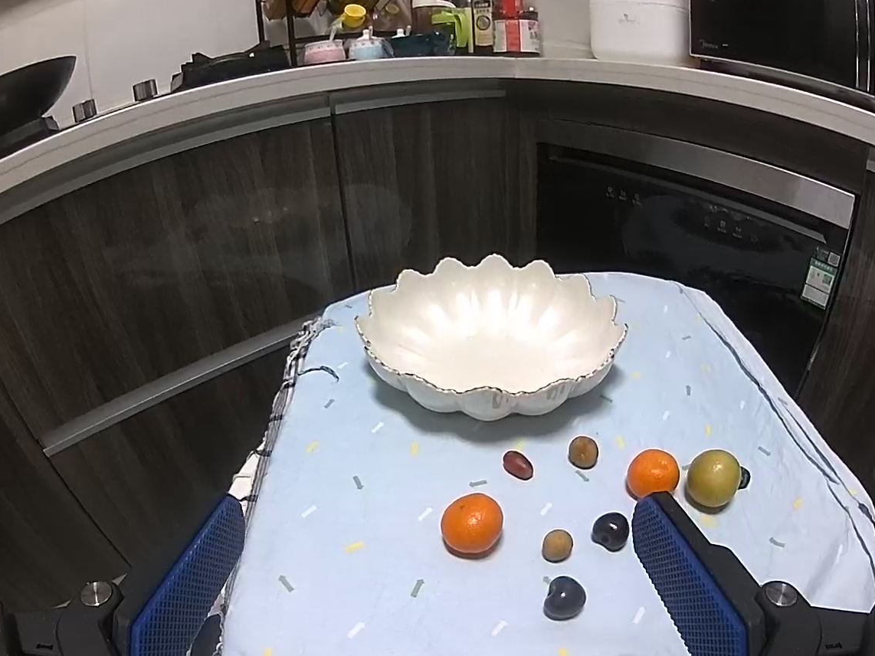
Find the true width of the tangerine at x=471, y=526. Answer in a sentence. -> My estimate is 1.7 inches.
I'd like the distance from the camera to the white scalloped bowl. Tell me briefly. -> Roughly 22.2 inches.
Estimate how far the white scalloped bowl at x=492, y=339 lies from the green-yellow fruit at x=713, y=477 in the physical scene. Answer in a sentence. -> That's roughly 12.3 inches.
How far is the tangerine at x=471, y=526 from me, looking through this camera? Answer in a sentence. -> It's roughly 12.4 inches from the lens.
